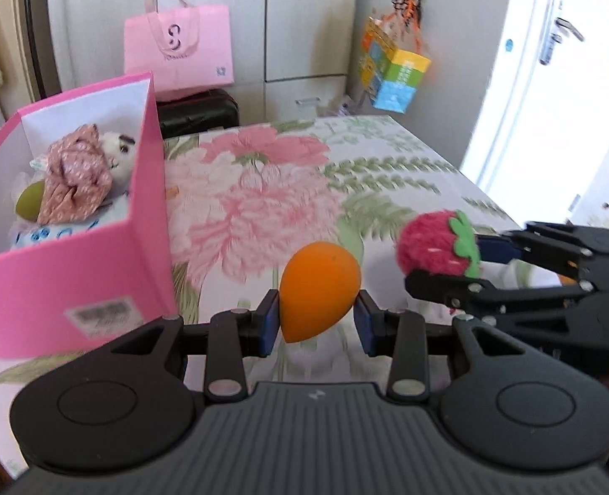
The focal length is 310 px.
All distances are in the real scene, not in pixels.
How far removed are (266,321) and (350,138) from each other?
1.207 ft

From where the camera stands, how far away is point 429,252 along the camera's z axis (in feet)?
0.567

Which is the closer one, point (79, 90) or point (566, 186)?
point (79, 90)

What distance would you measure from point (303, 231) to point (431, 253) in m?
0.140

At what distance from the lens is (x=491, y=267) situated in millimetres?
270

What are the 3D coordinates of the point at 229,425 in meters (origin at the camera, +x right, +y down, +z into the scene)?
(-0.014, 0.034, 0.051)

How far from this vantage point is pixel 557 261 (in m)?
0.152

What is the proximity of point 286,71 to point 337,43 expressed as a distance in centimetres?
22.8

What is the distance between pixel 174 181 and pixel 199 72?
58.5 cm

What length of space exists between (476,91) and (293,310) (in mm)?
725

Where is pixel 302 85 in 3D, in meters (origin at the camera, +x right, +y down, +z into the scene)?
(-0.012, -0.601, 1.059)

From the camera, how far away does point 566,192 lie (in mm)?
989

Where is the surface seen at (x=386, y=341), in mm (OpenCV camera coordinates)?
(28, 33, 103)

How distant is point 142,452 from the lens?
0.041 m

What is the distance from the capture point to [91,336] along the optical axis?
6.87 inches

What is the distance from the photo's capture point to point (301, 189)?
33.4 centimetres

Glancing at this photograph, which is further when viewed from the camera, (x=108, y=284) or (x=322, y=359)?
(x=322, y=359)

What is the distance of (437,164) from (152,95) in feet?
1.228

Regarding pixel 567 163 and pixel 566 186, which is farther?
pixel 566 186

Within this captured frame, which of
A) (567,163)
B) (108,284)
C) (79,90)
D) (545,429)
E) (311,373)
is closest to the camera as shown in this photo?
(545,429)

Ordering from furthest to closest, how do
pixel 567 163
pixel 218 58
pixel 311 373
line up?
pixel 567 163 → pixel 218 58 → pixel 311 373

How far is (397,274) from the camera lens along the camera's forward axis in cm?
26.0

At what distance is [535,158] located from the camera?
76.8cm
